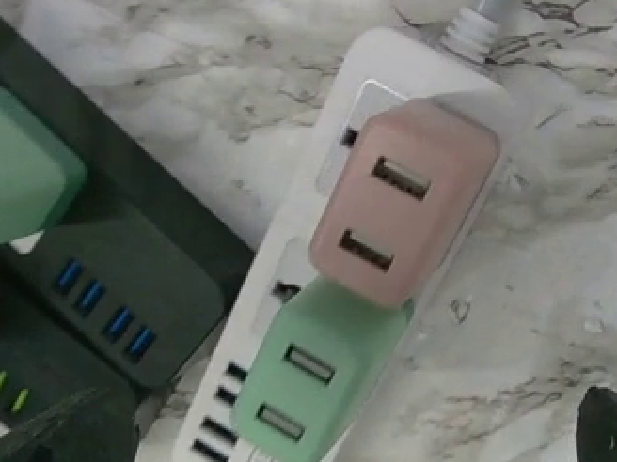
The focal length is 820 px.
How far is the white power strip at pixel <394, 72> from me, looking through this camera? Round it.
21 cm

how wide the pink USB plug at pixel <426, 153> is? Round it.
3 cm

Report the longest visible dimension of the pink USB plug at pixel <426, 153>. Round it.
5 cm

